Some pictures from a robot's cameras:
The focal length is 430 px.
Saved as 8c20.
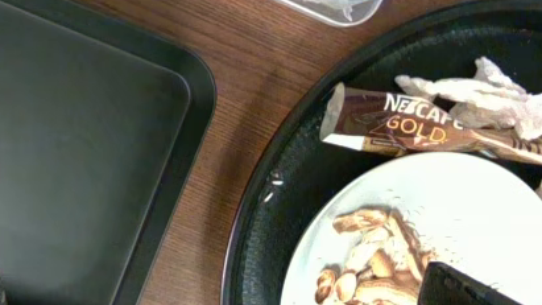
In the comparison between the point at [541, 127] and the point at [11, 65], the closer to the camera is the point at [11, 65].
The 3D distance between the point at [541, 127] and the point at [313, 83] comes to 13.0 centimetres.
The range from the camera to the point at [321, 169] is 26.9 centimetres.
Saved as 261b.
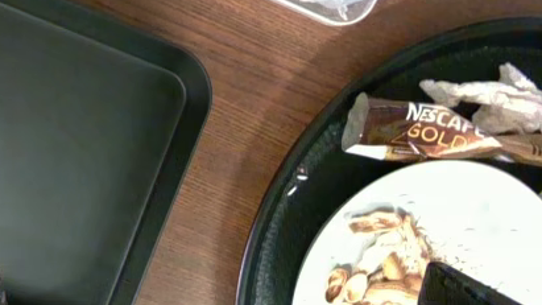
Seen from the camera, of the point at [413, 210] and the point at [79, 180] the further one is the point at [413, 210].
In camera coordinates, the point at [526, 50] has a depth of 30.1 centimetres.
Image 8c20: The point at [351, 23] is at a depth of 26.8 centimetres.
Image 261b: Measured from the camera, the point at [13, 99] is 22.1 centimetres away.
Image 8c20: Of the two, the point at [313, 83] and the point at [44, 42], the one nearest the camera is the point at [44, 42].
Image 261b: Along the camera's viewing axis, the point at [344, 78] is 27.4 centimetres out.
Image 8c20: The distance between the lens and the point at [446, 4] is 28.7 centimetres.
